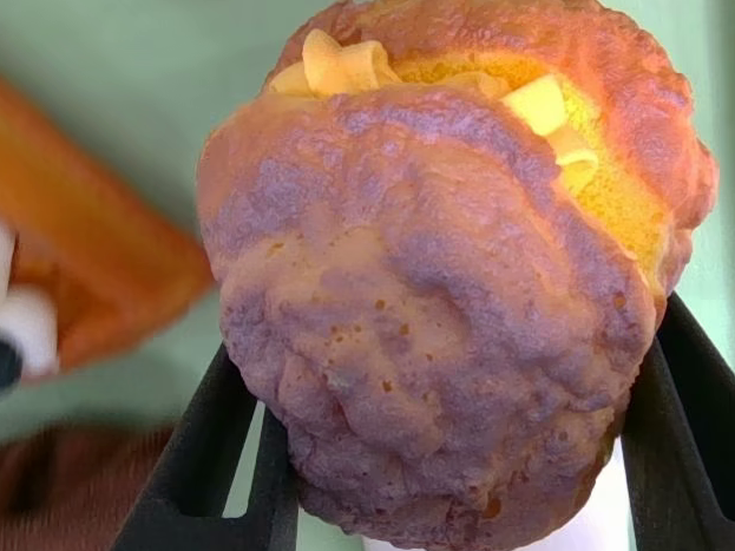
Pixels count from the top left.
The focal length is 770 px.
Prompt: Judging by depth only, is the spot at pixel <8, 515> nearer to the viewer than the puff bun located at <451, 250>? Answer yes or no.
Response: No

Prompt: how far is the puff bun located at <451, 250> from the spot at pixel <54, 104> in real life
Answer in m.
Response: 0.122

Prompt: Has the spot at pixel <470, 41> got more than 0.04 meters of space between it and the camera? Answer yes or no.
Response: Yes

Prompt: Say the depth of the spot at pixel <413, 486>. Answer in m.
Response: 0.101

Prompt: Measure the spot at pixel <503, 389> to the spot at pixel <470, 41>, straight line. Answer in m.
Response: 0.045

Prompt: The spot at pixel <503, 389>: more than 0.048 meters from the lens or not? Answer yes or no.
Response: Yes

